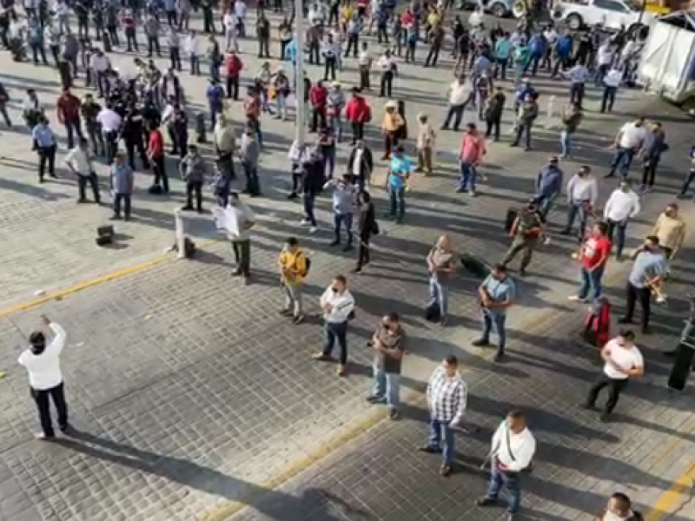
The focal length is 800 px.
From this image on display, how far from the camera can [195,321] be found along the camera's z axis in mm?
12828

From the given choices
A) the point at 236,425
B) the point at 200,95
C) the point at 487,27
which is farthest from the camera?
the point at 487,27

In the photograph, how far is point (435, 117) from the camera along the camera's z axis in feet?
73.9

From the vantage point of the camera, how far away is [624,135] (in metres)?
18.0

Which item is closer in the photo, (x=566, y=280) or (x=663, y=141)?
(x=566, y=280)

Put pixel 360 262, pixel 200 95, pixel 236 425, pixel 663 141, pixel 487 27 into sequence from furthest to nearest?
1. pixel 487 27
2. pixel 200 95
3. pixel 663 141
4. pixel 360 262
5. pixel 236 425

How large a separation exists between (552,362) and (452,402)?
3.42 meters

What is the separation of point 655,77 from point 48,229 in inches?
666

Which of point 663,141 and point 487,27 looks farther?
point 487,27

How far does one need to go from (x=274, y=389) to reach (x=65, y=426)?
2.78 m

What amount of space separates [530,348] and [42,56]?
67.2 ft

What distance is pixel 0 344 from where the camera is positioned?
12.2 m

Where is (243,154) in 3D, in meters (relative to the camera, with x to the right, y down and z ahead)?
(-2.16, -2.19, 16.72)

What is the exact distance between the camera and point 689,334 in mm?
11164

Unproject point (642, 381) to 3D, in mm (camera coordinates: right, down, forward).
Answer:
(4316, 1773, 11766)

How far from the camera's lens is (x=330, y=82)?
80.9 ft

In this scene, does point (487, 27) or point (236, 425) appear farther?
point (487, 27)

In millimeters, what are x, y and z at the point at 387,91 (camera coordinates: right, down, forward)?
(1184, -5060, 24078)

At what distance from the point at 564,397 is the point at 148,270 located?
7.45 m

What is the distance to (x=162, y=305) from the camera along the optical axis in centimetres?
1327

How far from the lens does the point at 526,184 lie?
1834 cm

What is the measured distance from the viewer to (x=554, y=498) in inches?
375

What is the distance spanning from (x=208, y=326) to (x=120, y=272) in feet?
8.27
